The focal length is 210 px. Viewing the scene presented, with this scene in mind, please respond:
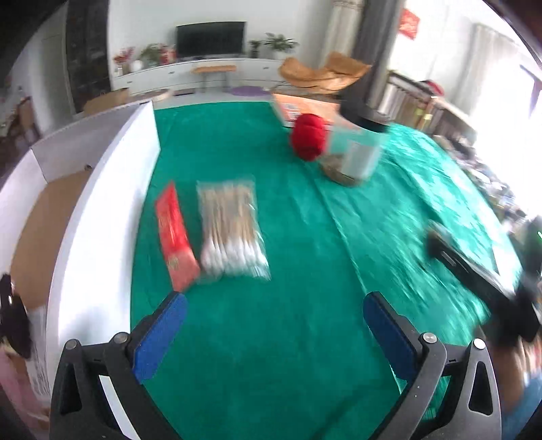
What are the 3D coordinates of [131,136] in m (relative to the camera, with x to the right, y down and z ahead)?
(-0.163, -0.110, 0.178)

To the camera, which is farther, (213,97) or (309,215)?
(213,97)

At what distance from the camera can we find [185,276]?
169 mm

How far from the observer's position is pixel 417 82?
149.2 cm

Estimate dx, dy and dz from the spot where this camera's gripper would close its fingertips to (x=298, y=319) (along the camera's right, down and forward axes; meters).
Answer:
(0.022, 0.045, 0.049)

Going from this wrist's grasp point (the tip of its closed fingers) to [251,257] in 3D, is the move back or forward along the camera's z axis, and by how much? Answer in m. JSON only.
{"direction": "forward", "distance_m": 0.056}

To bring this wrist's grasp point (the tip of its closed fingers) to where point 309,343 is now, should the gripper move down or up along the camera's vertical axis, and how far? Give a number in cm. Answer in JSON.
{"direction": "down", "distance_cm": 6.4}

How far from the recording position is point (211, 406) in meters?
0.120

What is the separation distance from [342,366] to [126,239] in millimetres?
239

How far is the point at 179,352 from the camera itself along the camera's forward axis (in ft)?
0.472

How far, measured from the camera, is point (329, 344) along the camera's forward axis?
16.7cm

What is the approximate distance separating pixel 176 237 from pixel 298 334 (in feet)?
0.466

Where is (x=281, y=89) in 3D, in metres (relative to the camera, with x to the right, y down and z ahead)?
(0.081, -1.602, 1.932)

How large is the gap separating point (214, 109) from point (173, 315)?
491mm

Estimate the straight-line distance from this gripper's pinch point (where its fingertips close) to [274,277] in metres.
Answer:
0.073

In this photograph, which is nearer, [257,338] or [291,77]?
[257,338]

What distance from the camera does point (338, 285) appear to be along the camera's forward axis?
0.205 metres

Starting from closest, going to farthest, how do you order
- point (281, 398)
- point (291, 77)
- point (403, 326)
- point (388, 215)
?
point (403, 326)
point (281, 398)
point (388, 215)
point (291, 77)

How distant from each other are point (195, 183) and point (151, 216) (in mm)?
76

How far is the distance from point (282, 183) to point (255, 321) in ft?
0.619

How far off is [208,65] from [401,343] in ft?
9.383

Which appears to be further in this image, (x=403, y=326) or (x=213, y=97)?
(x=213, y=97)

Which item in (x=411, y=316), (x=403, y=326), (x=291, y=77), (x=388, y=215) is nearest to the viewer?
(x=403, y=326)

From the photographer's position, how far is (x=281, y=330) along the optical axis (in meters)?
0.171

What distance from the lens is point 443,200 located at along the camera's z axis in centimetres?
34.8

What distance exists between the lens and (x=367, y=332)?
6.95 inches

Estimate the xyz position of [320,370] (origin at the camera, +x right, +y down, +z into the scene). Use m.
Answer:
(0.040, 0.120, 0.151)
